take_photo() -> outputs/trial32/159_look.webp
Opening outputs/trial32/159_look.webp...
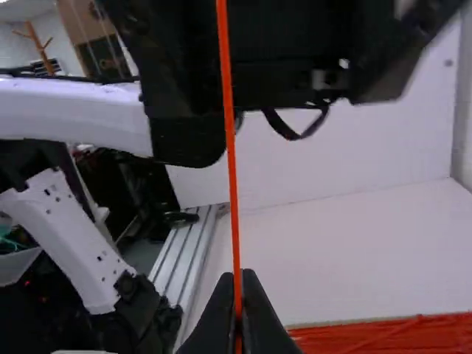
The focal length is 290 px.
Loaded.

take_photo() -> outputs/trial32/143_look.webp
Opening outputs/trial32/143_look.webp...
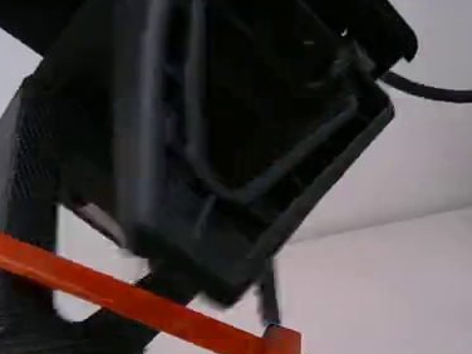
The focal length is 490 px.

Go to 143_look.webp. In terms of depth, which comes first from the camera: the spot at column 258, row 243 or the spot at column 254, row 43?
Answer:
spot at column 258, row 243
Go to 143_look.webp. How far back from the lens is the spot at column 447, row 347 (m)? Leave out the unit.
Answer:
0.561
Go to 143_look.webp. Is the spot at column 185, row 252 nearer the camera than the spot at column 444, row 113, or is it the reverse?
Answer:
spot at column 185, row 252
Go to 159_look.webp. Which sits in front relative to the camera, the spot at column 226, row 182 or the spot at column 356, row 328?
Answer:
spot at column 356, row 328
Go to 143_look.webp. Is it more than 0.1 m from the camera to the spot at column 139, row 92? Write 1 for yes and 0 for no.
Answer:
0
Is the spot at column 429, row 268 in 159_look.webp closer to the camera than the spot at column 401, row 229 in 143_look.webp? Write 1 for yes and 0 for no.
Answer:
1
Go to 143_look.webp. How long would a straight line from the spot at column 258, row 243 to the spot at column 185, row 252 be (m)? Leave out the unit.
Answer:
0.017
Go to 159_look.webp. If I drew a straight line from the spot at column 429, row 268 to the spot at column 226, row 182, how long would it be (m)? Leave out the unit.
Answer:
0.528
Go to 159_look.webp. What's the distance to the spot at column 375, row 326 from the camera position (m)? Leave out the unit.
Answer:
0.462
